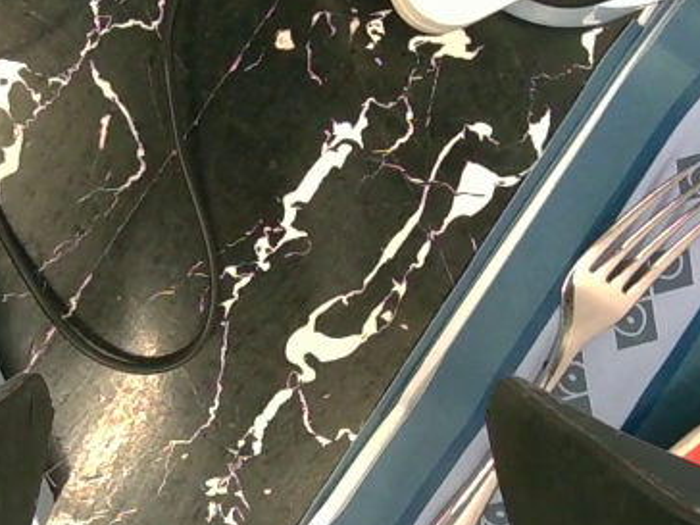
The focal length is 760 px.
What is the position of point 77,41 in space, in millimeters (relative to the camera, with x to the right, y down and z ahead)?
(-86, -70, 233)

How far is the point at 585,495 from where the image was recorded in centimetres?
10.4

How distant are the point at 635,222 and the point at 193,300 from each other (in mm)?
153

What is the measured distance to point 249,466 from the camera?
25.7 centimetres

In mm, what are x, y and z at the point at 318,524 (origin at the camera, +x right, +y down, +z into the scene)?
(-11, 92, 261)

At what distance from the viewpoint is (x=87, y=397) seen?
24.5 cm

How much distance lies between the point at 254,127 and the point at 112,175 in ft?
0.160

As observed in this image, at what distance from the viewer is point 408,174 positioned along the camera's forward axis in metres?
0.257

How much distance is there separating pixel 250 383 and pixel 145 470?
0.047 metres

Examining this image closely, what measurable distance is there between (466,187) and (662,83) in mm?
74

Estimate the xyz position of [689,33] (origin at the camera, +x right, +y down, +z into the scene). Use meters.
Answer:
(0.111, -0.075, 0.261)

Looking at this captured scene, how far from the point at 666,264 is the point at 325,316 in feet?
0.384

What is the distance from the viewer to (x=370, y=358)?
0.856 feet

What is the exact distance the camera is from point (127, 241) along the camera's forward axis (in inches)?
9.53

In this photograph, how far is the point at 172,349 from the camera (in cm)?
24.8

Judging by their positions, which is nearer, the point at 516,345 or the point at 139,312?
the point at 139,312

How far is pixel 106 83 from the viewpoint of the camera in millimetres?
236

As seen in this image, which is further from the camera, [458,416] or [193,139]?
[458,416]

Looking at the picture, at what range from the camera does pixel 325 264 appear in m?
0.255

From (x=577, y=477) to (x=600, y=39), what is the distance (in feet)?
0.640

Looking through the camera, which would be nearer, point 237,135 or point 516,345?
point 237,135
